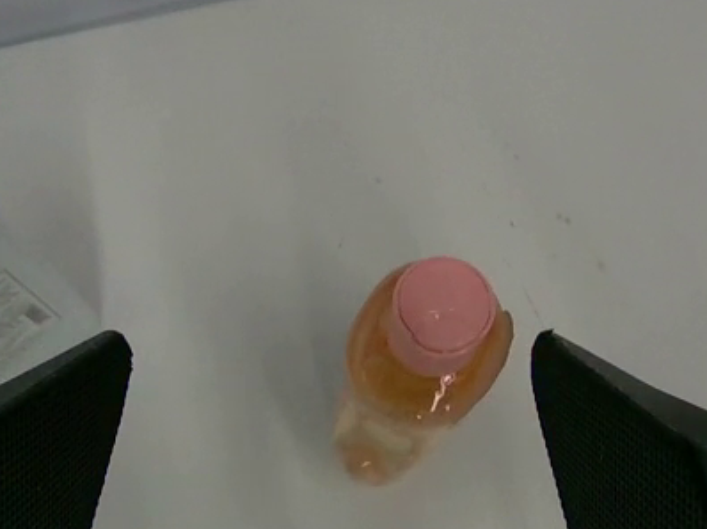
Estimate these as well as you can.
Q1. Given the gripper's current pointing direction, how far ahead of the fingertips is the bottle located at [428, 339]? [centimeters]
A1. It's 3.0cm.

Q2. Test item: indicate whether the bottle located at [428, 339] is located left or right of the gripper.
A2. Right for the bottle located at [428, 339].

